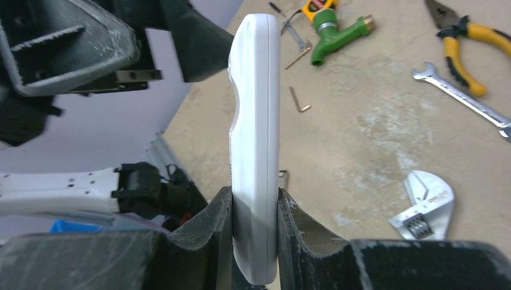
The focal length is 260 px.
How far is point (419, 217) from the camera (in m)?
0.26
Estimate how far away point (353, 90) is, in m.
0.38
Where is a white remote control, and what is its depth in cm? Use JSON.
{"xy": [254, 57], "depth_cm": 11.1}
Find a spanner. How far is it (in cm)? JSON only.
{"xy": [428, 75], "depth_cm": 31.0}
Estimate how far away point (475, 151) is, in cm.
25.9
